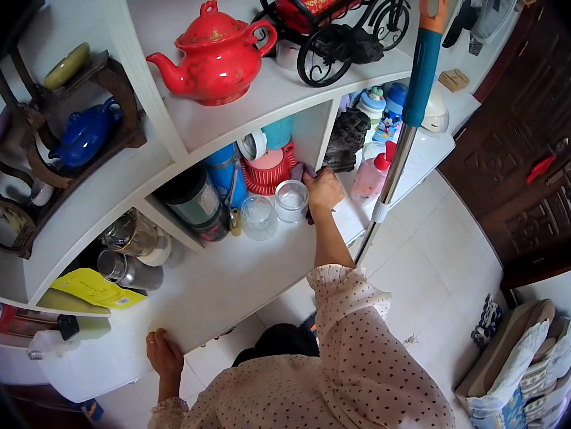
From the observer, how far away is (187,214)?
0.336m

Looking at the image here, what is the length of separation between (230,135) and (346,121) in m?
0.287

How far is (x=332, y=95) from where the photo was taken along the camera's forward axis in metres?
0.298

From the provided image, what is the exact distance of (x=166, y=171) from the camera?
22.6 centimetres

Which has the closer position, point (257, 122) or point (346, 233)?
point (257, 122)

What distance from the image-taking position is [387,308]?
320 millimetres

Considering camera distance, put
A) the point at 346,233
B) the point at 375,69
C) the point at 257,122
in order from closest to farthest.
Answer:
the point at 257,122 < the point at 375,69 < the point at 346,233

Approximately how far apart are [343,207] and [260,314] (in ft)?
3.267

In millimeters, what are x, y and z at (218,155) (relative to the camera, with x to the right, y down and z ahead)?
(-105, -92, 327)

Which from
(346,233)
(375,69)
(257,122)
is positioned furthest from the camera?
(346,233)

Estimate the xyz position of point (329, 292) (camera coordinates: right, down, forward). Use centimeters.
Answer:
(6.7, 11.9, 31.6)

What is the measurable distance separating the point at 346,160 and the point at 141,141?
44.8cm

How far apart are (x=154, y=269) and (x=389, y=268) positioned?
1.413 meters

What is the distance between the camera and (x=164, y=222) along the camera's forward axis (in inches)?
11.49

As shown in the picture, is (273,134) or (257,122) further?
(273,134)

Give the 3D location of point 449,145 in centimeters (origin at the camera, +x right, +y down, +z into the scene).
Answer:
(62.0, -26.6, 63.0)

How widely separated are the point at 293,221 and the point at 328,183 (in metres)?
0.120

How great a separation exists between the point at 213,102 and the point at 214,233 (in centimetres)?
25.2

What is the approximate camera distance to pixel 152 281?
0.401m

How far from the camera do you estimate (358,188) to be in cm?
46.8

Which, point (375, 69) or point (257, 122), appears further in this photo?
point (375, 69)

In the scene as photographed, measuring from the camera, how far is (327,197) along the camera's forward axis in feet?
1.530

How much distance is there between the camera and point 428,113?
1.999ft
